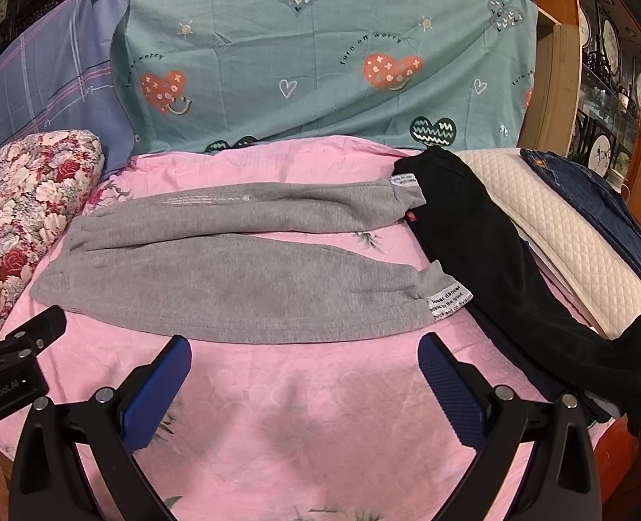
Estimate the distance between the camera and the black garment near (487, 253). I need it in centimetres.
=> 36.8 cm.
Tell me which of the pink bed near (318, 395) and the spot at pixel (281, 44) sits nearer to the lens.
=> The pink bed near (318, 395).
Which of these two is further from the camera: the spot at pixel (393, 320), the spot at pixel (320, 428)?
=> The spot at pixel (393, 320).
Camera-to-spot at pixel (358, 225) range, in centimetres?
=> 45.0 cm.
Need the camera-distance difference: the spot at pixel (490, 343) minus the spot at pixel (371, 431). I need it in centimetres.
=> 7.1 cm.
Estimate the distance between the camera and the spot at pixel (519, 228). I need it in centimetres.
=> 42.4 cm.
